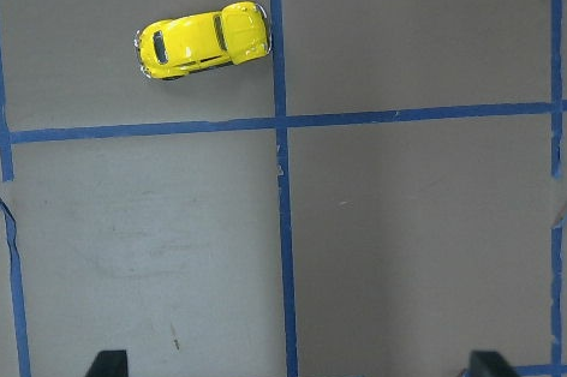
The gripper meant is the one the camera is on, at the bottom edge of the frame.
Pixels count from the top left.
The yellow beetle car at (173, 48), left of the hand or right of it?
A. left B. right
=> A. left
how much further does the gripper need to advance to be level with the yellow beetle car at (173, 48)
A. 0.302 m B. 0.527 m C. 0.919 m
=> A. 0.302 m
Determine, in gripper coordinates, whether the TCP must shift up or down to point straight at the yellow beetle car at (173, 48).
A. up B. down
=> A. up
